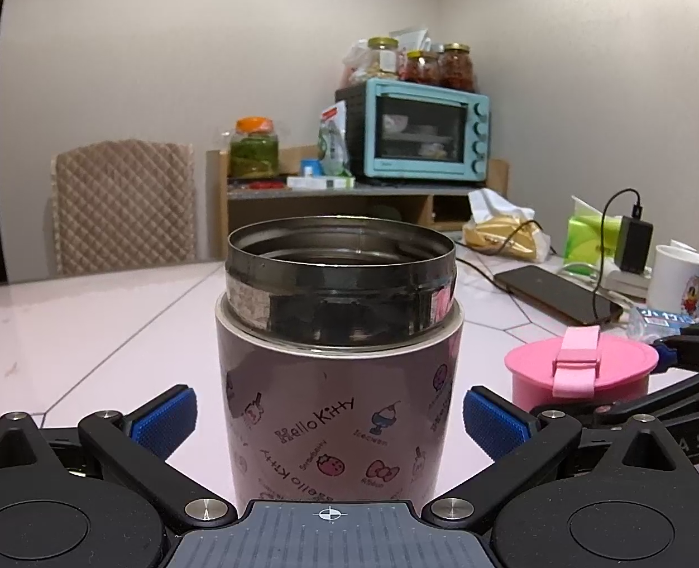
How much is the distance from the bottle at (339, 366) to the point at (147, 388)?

8.6 inches

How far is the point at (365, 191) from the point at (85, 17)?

42.0 inches

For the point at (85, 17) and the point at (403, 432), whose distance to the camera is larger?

the point at (85, 17)

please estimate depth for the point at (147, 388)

10.6 inches

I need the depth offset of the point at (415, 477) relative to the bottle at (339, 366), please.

0.9 inches

